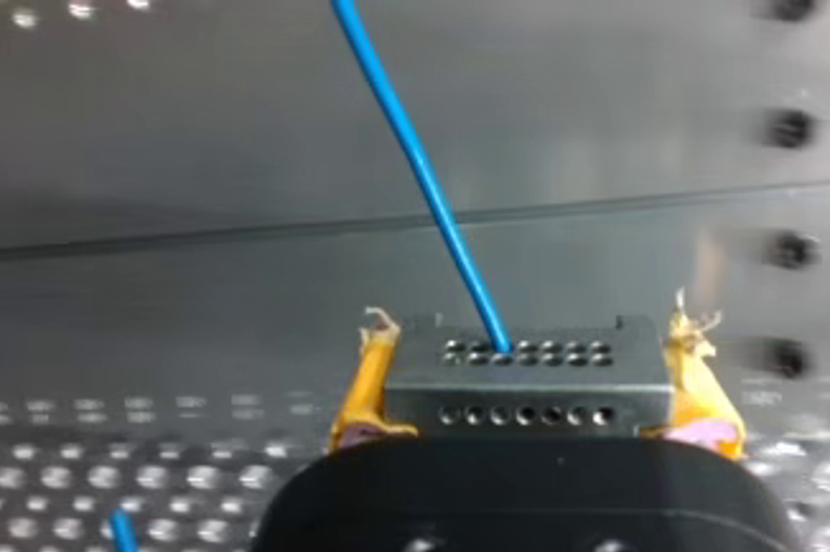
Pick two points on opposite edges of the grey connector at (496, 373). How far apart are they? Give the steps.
Physical span ≈ 4.1 cm
Opposite edges: (390, 373), (665, 373)
Span in the image = 665 − 390 = 275 px
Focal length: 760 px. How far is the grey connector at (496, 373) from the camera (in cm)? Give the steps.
Distance = focal length × physical span ÷ span in the image = 760 × 4.1 ÷ 275 = 11.3 cm
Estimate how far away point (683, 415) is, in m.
0.11
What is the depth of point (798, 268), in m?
0.20
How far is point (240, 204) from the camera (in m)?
0.23
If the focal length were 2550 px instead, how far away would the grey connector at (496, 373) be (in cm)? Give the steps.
Distance = focal length × physical span ÷ span in the image = 2550 × 4.1 ÷ 275 = 38.0 cm
